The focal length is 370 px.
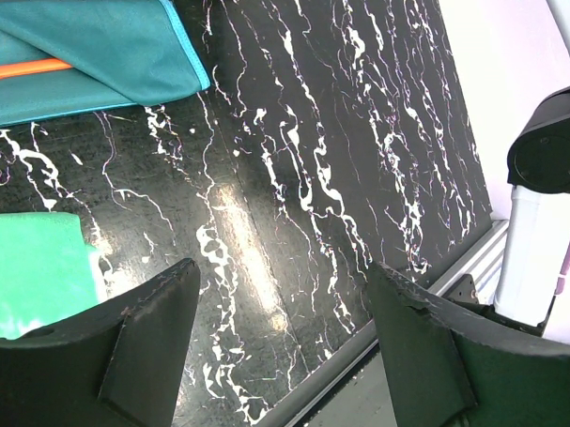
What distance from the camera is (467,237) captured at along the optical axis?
25.10 inches

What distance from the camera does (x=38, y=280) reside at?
24.2cm

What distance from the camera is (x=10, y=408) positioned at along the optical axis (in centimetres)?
5.1

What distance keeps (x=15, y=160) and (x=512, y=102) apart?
73.2 centimetres

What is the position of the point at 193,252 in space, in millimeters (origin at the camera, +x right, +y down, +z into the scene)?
(-84, 36, 337)

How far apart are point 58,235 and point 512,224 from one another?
413 millimetres

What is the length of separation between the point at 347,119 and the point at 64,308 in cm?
37.5

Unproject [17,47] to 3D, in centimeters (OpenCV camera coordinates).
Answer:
(-18.4, -11.5, 25.5)

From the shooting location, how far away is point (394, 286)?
123mm

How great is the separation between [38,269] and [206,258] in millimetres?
136

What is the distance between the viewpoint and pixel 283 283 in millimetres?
394

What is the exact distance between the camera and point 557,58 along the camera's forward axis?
0.582 meters

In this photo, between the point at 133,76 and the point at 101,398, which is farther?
the point at 133,76

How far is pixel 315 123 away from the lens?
442mm

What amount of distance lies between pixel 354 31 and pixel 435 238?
0.332 metres

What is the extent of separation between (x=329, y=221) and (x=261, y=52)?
206mm

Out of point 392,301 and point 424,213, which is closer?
point 392,301

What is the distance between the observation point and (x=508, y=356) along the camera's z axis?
0.059 meters

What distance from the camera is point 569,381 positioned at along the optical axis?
0.156ft

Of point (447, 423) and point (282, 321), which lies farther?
point (282, 321)

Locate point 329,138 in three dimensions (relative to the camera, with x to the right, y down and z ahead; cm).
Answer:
(5.5, -9.2, 45.3)

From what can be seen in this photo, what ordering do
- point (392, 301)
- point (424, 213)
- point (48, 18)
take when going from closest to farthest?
point (392, 301) < point (48, 18) < point (424, 213)

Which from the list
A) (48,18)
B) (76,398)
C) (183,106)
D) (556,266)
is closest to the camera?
(76,398)
